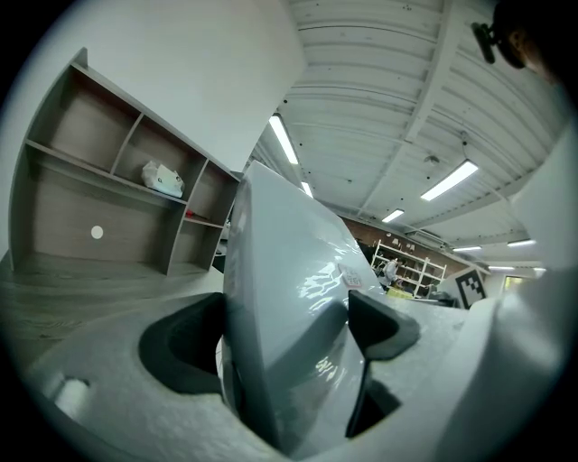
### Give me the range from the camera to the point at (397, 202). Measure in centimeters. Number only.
302.7

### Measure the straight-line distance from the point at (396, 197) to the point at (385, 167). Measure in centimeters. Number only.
118.1

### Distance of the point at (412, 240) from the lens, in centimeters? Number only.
396.8

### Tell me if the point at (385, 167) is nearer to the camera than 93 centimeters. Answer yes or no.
No.

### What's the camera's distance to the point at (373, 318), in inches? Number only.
2.4

